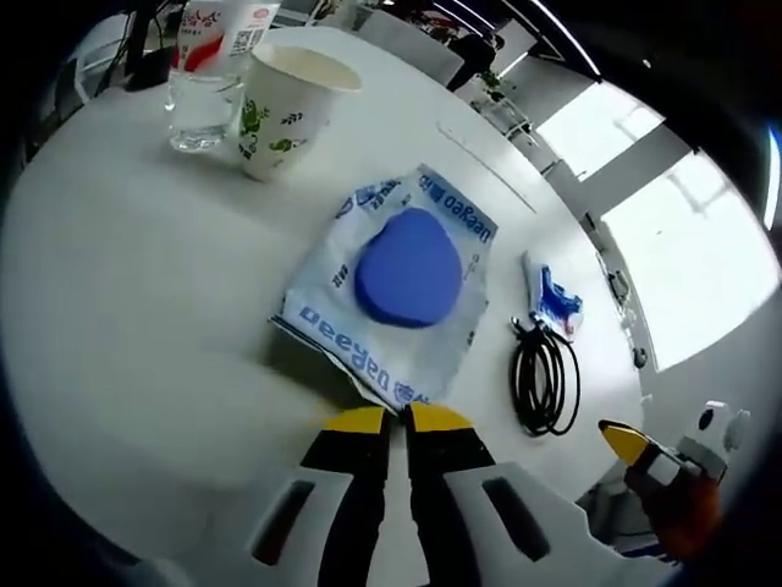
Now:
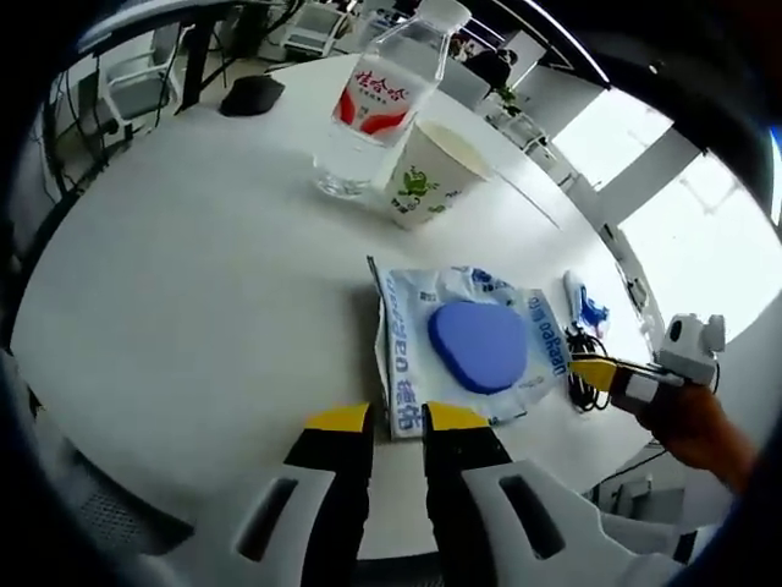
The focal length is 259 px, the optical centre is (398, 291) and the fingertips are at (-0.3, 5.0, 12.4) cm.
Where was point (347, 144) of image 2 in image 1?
[181, 90]
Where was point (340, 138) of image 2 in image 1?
[175, 86]
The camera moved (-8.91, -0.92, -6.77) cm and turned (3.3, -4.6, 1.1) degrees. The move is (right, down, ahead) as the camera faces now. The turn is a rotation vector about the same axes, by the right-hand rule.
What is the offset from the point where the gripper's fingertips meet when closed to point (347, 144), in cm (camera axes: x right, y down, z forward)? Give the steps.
In image 1: (181, 90)
Lens distortion: too large to triangulate
Depth by eye ≈ 15.5 cm
Right of the camera ≈ -3.5 cm
Down from the camera ≈ -10.1 cm
Offset = (right, down, depth) - fingertips = (-3.5, -10.1, 15.5) - (-0.3, 5.0, 12.4) = (-3.2, -15.1, 3.1) cm
If I closed now, would that point be between the fingertips? no
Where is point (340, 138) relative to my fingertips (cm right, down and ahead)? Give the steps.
In image 1: (175, 86)
Lens distortion: too large to triangulate
Depth by eye ≈ 15.2 cm
Right of the camera ≈ -4.0 cm
Down from the camera ≈ -10.5 cm
Offset = (right, down, depth) - fingertips = (-4.0, -10.5, 15.2) - (-0.3, 5.0, 12.4) = (-3.7, -15.5, 2.8) cm
If I closed now, would that point be between the fingertips? no
